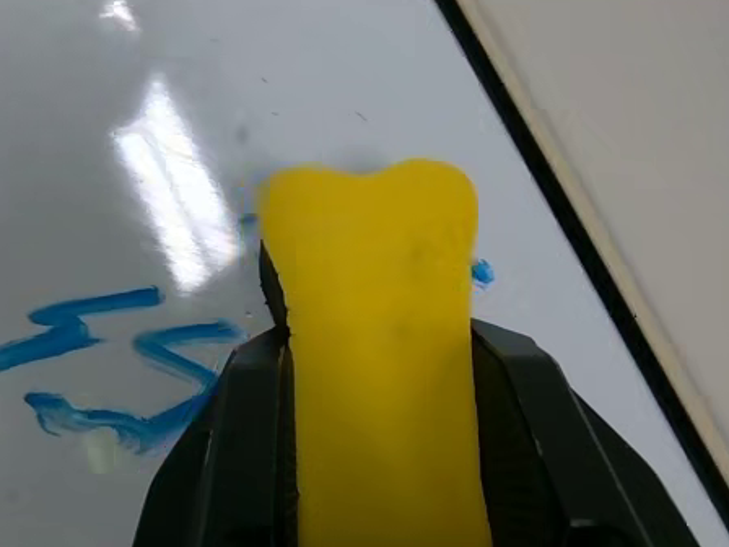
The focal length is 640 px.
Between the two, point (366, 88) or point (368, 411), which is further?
point (366, 88)

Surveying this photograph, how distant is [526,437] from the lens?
72 mm

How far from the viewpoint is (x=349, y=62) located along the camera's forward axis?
0.112 m

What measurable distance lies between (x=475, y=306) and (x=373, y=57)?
0.153 feet

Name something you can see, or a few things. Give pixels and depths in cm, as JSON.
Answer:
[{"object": "eraser", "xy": [379, 407], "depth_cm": 8.2}]

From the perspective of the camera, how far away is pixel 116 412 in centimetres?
9.5

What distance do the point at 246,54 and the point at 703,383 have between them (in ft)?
0.329

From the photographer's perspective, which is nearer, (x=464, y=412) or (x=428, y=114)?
(x=464, y=412)

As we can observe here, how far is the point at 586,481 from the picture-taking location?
0.217ft

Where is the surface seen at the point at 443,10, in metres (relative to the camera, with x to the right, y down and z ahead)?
(0.014, -0.048, 0.121)

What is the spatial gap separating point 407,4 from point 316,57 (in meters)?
0.020

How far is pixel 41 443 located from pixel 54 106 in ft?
0.176

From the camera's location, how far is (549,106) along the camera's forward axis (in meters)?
0.123

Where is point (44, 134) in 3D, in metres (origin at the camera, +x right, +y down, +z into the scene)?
(-0.051, -0.022, 0.100)

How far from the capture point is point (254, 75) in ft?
0.355

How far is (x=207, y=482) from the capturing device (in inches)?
2.52

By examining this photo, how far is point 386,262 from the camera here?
0.289ft
